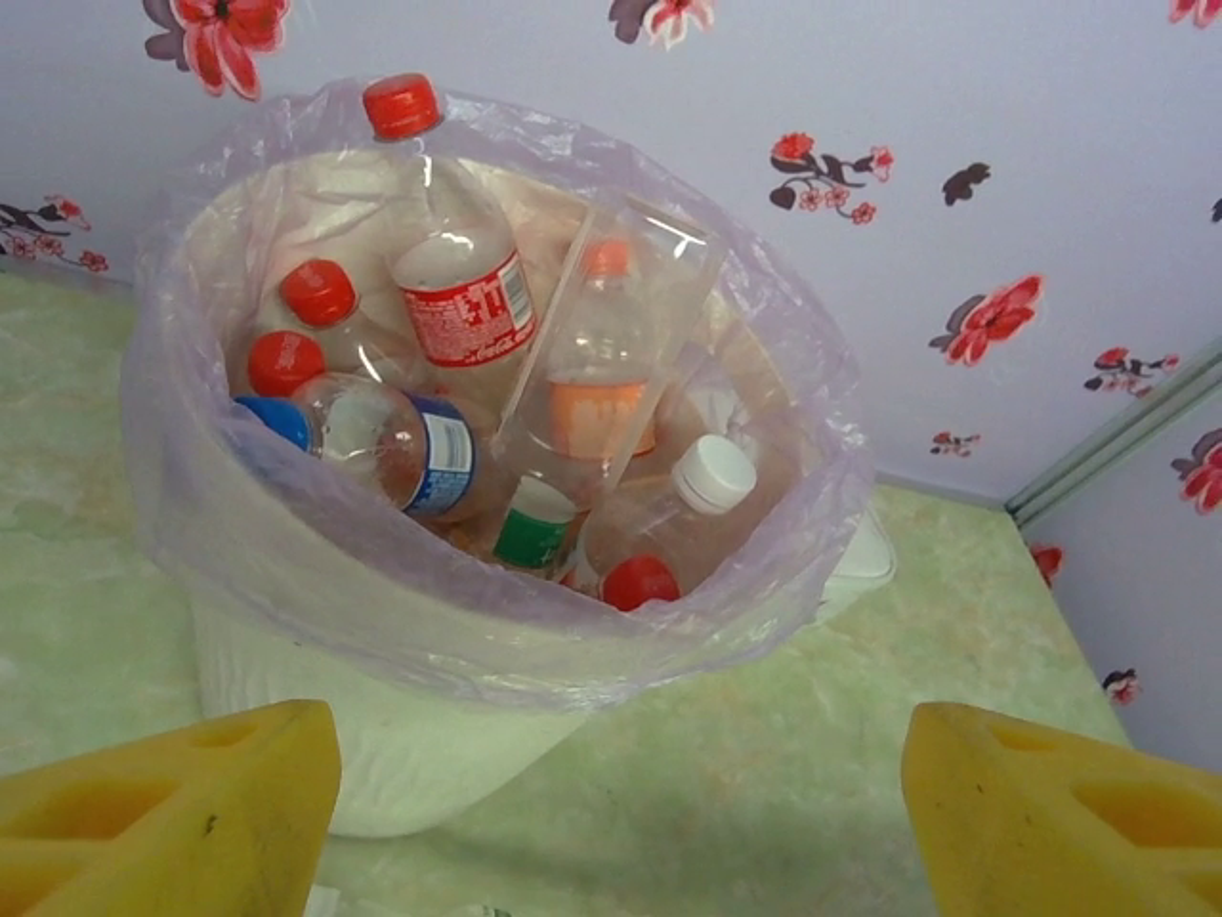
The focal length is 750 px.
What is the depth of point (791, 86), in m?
0.569
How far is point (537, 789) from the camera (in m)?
0.493
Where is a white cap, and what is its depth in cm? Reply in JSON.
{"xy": [715, 472], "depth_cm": 31.1}
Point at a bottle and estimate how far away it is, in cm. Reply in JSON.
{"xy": [455, 262], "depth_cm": 35.2}
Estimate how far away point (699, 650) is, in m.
0.244
